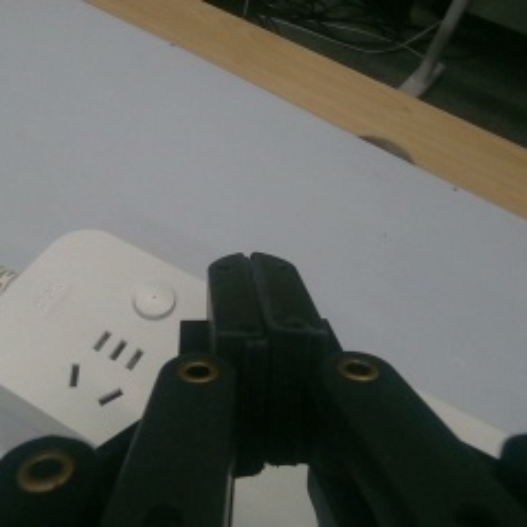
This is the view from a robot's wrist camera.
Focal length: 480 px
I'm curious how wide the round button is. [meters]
about 0.014 meters
